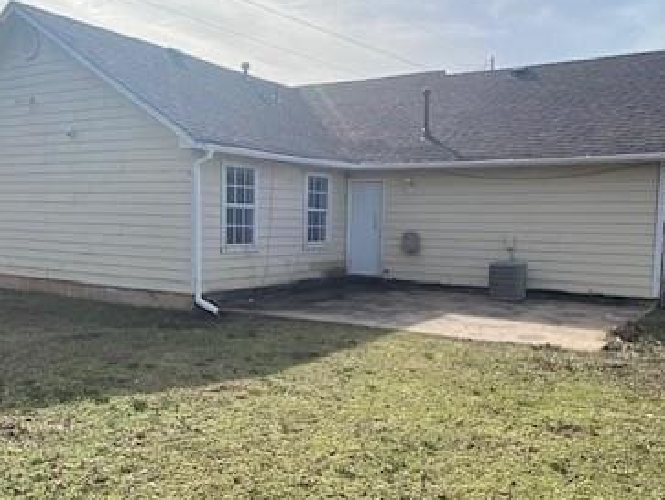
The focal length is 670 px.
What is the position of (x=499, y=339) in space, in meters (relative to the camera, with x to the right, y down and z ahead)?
(2.07, 1.12, 8.21)

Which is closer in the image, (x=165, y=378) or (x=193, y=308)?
(x=165, y=378)

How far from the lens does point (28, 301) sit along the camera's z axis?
37.0ft

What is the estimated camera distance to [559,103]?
44.7ft

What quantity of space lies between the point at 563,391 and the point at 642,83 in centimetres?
948

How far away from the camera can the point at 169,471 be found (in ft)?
12.8

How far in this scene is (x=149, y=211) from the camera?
10.7 meters

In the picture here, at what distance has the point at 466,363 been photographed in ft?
22.5

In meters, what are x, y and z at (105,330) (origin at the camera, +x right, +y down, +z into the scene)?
(-3.00, 1.07, 8.76)

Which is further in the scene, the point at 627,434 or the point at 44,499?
the point at 627,434

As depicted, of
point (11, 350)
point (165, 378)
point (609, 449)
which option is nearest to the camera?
point (609, 449)

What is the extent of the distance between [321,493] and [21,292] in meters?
10.5

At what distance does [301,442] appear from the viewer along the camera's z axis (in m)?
4.43

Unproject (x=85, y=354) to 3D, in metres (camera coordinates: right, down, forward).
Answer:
(-2.71, 1.15, 7.26)

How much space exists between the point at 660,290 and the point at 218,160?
7.81 m

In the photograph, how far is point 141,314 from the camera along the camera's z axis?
1012cm

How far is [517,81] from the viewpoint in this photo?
15215 millimetres

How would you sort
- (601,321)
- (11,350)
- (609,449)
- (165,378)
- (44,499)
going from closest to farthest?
(44,499), (609,449), (165,378), (11,350), (601,321)

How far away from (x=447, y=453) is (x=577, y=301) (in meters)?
8.39

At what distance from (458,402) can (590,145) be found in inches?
301

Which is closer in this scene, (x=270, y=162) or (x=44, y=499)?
(x=44, y=499)

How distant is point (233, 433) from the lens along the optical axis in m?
4.62

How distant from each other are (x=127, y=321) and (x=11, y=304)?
8.81ft
